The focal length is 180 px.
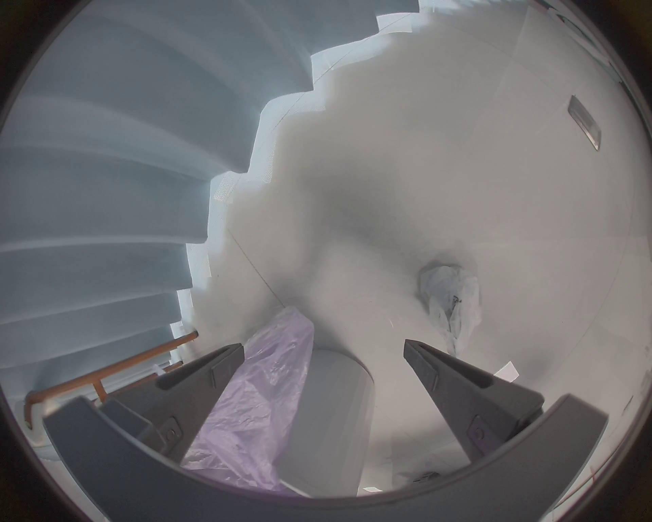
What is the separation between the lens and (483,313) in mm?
213

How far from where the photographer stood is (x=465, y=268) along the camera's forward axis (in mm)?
221

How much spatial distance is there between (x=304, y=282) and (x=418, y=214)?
0.744ft

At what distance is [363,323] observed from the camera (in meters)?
0.289

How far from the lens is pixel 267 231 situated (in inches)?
13.67

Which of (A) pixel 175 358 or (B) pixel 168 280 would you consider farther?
(A) pixel 175 358

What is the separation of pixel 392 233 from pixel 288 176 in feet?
0.727

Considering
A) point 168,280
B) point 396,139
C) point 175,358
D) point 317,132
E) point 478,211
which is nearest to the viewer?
point 478,211

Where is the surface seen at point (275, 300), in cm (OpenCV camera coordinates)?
(-10.4, 7.9, 35.5)

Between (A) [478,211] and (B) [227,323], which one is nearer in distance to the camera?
(A) [478,211]

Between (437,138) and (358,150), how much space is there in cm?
13.3

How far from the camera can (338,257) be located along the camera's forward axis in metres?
0.296

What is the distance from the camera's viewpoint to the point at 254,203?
1.167 ft

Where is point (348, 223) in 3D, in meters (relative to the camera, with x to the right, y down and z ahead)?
(0.038, -0.063, 0.284)

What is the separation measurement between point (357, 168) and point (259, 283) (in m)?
0.300

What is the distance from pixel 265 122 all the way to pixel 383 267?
0.409 metres

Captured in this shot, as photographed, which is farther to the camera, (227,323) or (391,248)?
(227,323)

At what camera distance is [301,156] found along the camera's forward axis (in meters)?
0.304

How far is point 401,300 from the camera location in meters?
0.263

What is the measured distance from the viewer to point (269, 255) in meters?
0.350

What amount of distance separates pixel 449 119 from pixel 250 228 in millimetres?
439

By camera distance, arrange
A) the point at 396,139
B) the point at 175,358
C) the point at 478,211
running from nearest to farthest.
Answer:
1. the point at 478,211
2. the point at 396,139
3. the point at 175,358

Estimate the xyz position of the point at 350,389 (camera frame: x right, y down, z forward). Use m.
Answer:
(0.039, 0.192, 0.227)
